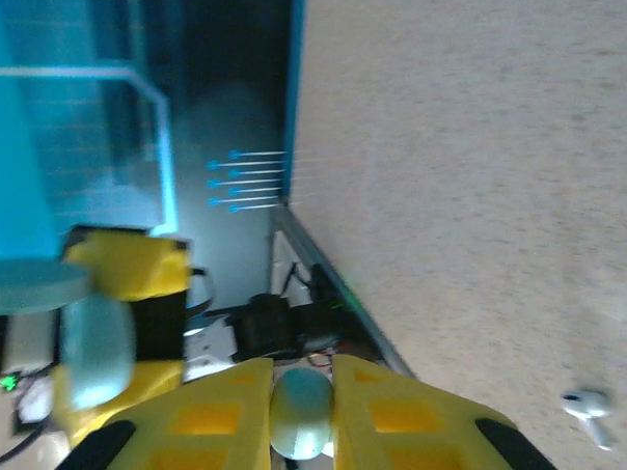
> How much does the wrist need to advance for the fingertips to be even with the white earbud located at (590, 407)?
About 10.1 centimeters along the axis.
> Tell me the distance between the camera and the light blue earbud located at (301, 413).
Estimated at 8.2 centimeters.
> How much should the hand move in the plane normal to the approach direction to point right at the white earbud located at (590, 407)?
Go 17.4 centimeters to the right and 13.3 centimeters down.
